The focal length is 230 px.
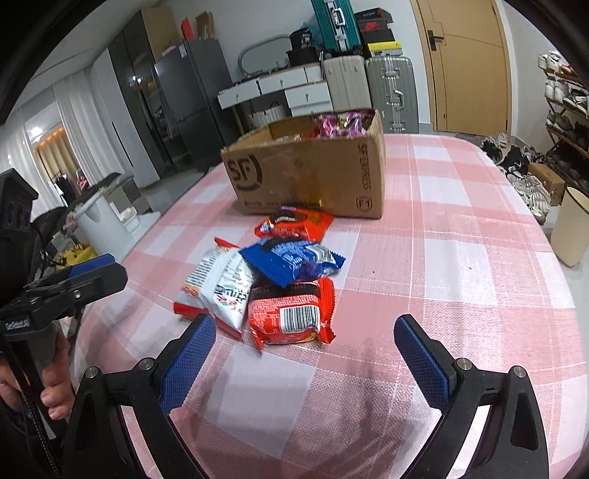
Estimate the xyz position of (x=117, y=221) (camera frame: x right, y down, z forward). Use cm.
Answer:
(-74.8, -12.9, 67.1)

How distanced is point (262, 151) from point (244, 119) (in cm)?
244.6

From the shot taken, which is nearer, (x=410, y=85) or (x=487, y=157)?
(x=487, y=157)

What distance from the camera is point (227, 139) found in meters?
2.276

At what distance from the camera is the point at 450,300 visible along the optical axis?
0.185m

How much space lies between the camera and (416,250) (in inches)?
9.42

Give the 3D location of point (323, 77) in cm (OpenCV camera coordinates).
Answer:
(17.0, -159.4, 157.5)

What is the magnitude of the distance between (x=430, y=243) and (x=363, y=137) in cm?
14.4

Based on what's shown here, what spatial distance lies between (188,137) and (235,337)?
2.946 meters

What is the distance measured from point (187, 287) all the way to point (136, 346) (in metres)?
0.136

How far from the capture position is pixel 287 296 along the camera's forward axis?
0.646 ft

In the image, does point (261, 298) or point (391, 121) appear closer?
point (261, 298)

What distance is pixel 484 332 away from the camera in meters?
0.150

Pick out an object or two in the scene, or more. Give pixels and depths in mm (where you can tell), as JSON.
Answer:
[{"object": "blue pack", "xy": [295, 260], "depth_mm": 206}, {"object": "barcode", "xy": [291, 313], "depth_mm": 183}, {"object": "red-orange pack", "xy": [295, 223], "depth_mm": 273}, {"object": "open cardboard SF box", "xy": [306, 173], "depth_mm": 267}, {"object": "cream bin", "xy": [571, 228]}]

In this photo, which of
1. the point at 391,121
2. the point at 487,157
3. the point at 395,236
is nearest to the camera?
the point at 395,236

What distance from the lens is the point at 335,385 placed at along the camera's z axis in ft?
0.524

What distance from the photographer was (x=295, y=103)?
1826 mm

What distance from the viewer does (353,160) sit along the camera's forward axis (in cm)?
23.3
